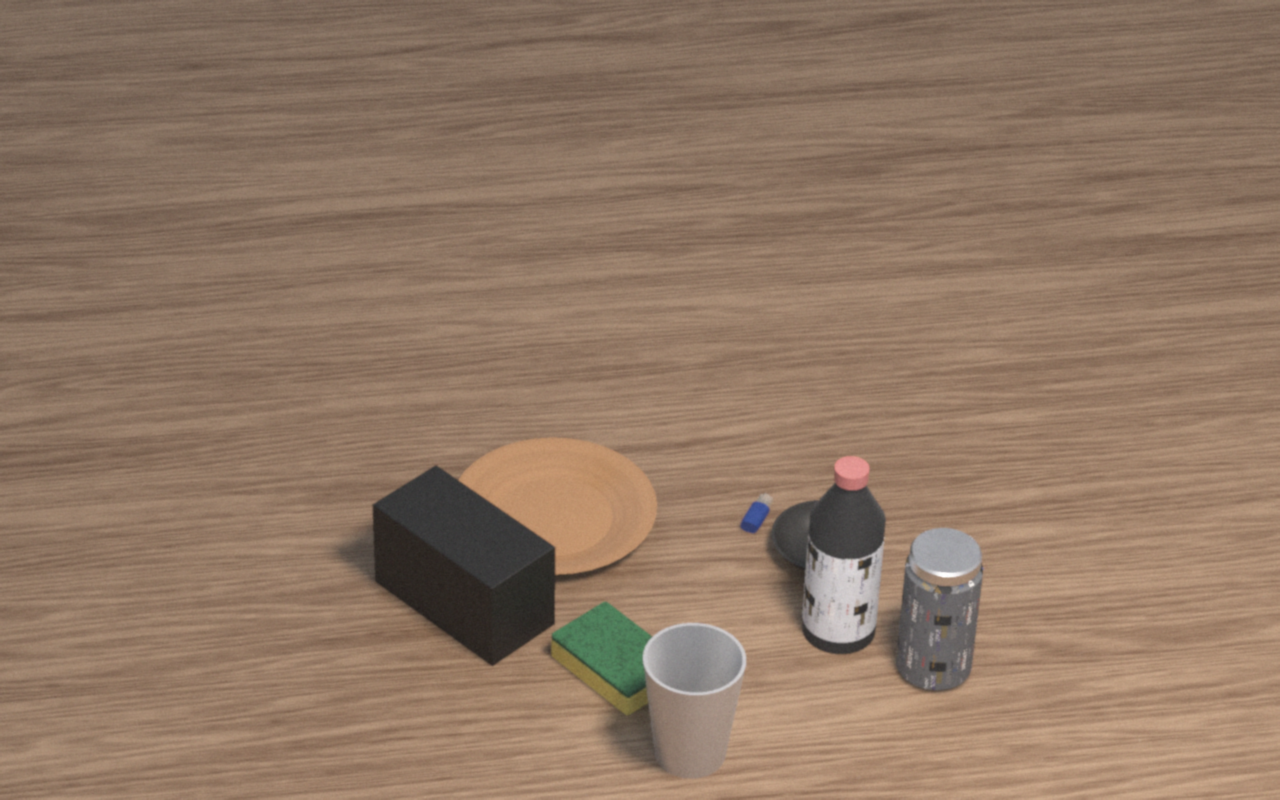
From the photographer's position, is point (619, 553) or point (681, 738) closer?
point (681, 738)

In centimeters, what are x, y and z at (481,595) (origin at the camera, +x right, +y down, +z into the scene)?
(-13.9, 17.1, 293.5)

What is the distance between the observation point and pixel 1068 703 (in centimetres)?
296.0

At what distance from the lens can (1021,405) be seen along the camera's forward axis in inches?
128.99

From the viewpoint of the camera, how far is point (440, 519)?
2985 mm

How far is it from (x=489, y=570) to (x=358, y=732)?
7.13 inches

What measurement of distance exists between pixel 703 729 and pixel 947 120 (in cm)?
104.3

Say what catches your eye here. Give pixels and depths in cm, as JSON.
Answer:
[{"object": "cup", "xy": [692, 696], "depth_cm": 279.8}, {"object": "plate", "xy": [569, 497], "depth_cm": 315.1}]

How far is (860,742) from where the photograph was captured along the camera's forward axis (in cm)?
291.7

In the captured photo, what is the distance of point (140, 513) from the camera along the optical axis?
312.6cm

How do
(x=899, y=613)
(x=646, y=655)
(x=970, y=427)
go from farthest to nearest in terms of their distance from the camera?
1. (x=970, y=427)
2. (x=899, y=613)
3. (x=646, y=655)

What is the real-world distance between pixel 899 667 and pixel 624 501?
32.8 cm

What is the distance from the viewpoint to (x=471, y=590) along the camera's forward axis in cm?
294.4

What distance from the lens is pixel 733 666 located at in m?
2.858

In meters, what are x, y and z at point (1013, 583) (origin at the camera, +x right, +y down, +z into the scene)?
(0.344, 0.169, 3.078)

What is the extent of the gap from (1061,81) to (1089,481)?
0.677 meters

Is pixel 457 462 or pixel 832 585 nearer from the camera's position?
pixel 832 585

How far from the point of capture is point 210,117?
3.622m
